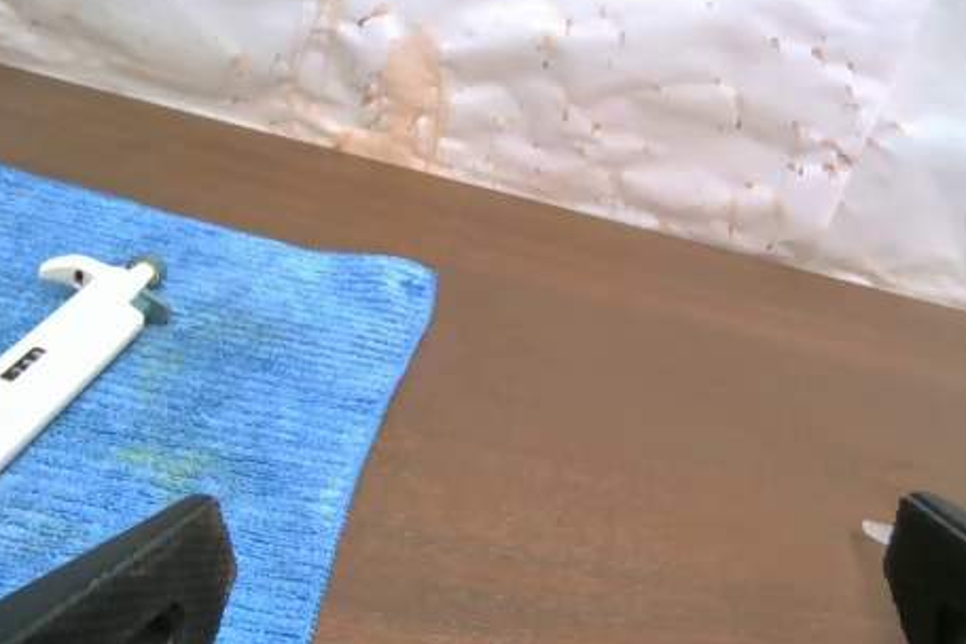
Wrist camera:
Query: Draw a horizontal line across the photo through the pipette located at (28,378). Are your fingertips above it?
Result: No.
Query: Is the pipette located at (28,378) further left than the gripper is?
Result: yes
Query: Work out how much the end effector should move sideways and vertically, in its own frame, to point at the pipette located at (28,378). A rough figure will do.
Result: Move the gripper 22 centimeters to the left and 8 centimeters down.
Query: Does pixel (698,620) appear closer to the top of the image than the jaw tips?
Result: No.
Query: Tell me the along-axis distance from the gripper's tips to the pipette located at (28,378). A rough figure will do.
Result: Estimated 15 centimeters.
